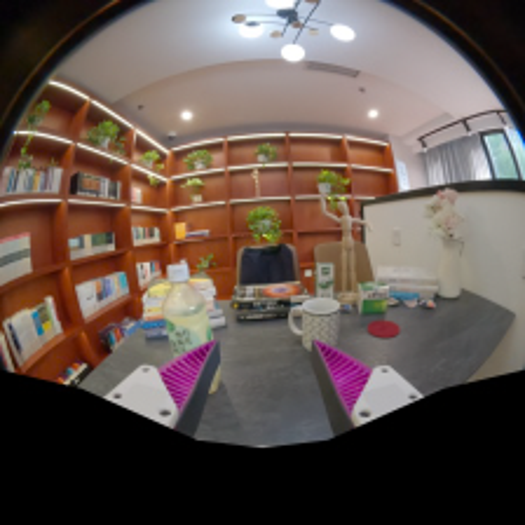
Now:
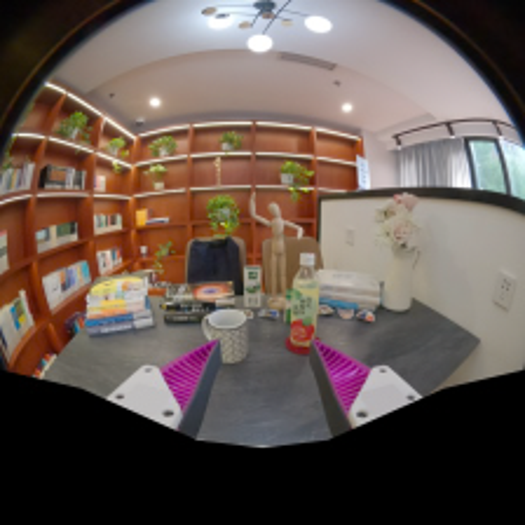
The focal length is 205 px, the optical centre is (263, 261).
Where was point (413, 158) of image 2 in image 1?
[438, 158]
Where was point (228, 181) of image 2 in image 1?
[267, 193]
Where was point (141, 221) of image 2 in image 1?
[180, 234]
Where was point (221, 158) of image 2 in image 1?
[258, 169]
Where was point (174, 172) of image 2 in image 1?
[212, 185]
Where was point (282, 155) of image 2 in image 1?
[317, 165]
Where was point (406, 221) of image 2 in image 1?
[453, 213]
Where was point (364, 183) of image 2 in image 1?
[404, 185]
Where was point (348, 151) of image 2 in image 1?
[378, 157]
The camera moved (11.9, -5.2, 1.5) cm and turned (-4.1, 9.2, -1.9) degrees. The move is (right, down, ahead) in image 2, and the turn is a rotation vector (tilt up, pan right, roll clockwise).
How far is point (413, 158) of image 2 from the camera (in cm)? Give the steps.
Match in image 1: (438, 158)
Lens distortion: too large to triangulate
Estimated depth: about 202.7 cm
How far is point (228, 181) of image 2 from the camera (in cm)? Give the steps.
Match in image 1: (267, 193)
Lens distortion: small
Corrected for the turn = (267, 193) rotated by (4.1, -9.2, 1.9) degrees = (236, 175)
Disparity in x = 236 - 228 = 8 px, too small to triangulate
Estimated depth: about 238.2 cm
